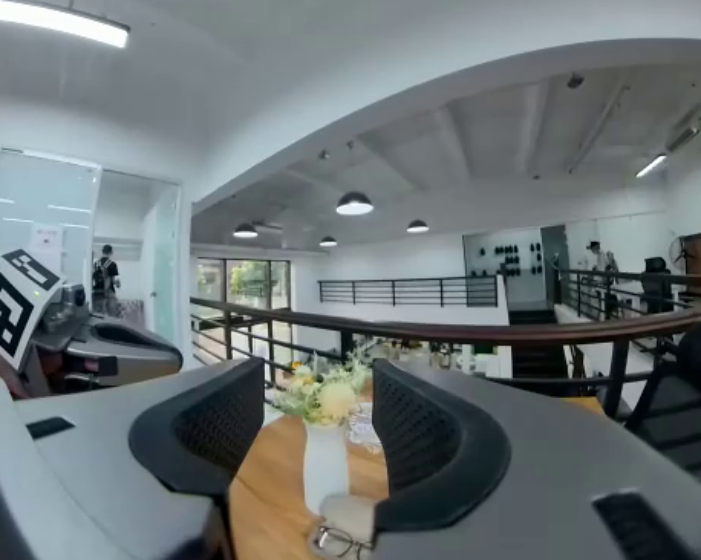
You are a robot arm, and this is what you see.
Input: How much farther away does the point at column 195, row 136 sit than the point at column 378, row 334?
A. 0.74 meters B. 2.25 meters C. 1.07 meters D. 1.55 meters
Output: C.
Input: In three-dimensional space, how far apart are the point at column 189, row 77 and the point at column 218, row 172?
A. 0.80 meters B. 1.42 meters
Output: B.
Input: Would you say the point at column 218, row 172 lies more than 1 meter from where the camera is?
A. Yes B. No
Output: A.
